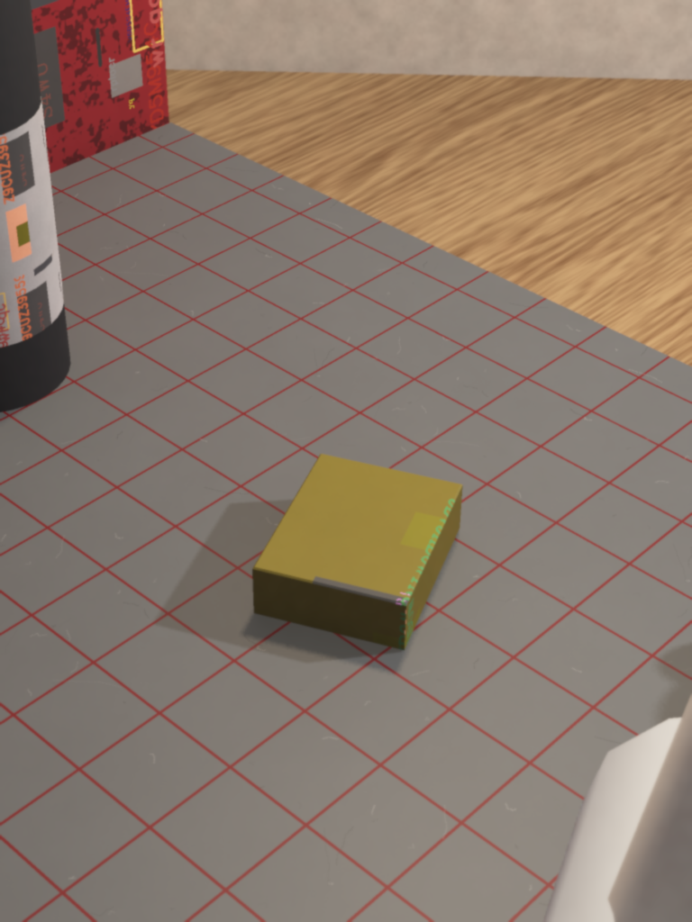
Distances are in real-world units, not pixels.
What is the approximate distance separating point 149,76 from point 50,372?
0.333 metres

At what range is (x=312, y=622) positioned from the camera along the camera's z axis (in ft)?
2.393

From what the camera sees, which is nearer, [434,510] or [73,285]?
[434,510]

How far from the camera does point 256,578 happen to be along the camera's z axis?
725 mm

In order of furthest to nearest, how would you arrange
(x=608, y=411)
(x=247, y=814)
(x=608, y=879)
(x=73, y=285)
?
(x=73, y=285)
(x=608, y=411)
(x=247, y=814)
(x=608, y=879)

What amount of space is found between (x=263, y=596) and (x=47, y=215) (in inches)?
9.32

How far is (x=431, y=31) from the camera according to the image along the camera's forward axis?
10.264 ft

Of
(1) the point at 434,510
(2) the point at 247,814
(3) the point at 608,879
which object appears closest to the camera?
(3) the point at 608,879

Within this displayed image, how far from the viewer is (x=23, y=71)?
30.35 inches

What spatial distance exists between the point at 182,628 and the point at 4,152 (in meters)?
0.244

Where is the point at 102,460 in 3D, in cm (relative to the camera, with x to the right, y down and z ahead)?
(-12.3, 0.0, 82.8)

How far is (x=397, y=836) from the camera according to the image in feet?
2.098

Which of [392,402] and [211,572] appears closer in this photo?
[211,572]

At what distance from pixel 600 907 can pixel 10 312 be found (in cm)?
51.6

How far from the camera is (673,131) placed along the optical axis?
2.999 meters

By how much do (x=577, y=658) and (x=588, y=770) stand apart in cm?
6.5

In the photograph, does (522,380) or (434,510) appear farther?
(522,380)

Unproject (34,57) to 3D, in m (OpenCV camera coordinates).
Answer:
(-0.149, -0.193, 0.783)

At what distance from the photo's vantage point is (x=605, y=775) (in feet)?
1.499

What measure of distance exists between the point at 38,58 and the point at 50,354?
27.3 centimetres

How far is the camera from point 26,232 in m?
0.811

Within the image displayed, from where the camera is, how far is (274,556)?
28.64 inches

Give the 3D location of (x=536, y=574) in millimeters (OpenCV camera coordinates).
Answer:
(89, 53, 762)
